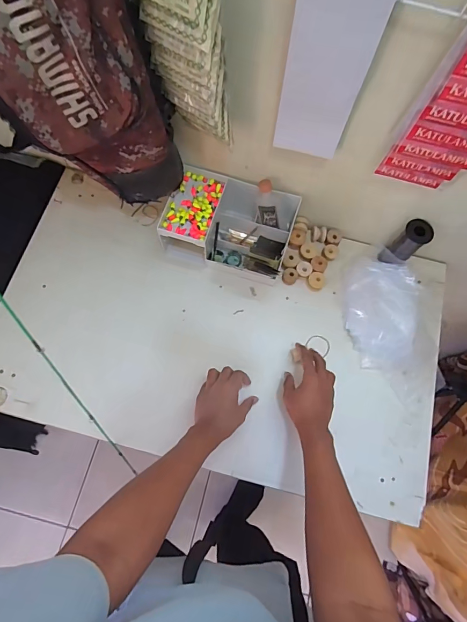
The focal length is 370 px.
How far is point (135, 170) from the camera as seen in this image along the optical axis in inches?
22.65

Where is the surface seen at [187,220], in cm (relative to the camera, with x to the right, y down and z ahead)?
(-8.3, -16.3, 66.9)

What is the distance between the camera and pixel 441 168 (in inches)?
20.48

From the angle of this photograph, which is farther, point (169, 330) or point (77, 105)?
point (169, 330)

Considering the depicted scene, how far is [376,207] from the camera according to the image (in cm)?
67.9

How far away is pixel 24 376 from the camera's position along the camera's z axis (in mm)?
653

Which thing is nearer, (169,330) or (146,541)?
(146,541)

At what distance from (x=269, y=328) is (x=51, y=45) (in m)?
0.513

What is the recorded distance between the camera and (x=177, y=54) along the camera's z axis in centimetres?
42.5

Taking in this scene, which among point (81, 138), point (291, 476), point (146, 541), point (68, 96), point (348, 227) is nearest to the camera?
point (146, 541)

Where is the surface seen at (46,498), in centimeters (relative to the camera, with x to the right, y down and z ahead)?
(-60.8, 61.1, 120.6)

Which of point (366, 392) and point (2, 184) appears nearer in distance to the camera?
point (366, 392)

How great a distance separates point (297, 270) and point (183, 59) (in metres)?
0.405

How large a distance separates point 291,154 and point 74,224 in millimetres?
451

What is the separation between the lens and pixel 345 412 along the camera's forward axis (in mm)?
674

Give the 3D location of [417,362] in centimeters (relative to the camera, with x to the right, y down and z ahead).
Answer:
(34.1, 9.5, 68.6)

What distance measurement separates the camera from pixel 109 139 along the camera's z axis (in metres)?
0.488

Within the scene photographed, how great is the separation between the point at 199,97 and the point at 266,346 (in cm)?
42.0

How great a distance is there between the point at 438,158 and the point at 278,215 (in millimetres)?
272

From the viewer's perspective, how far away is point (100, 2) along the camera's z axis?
14.24 inches

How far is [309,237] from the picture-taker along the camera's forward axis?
0.756 m

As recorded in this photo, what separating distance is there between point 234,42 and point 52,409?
0.614 meters

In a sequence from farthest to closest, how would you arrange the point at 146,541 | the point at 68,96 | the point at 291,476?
the point at 291,476
the point at 68,96
the point at 146,541
